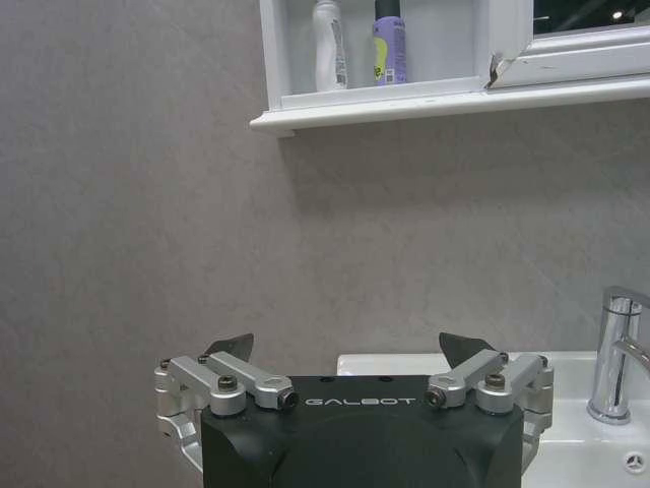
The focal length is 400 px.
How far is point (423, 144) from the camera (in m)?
0.58
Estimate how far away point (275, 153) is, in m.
0.61
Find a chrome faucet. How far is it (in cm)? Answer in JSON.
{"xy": [624, 304], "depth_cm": 50.5}
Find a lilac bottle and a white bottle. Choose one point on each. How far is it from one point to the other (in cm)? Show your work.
Lilac bottle: pixel (389, 29), depth ≈ 50.2 cm
White bottle: pixel (328, 29), depth ≈ 50.8 cm
Gap in the image plane ≈ 7.7 cm
Depth gap = 50.8 - 50.2 = 0.6 cm
Total distance = √(gap in the image plane² + depth gap²) = √(7.7² + 0.6²) = 7.7 cm
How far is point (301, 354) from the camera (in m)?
0.66
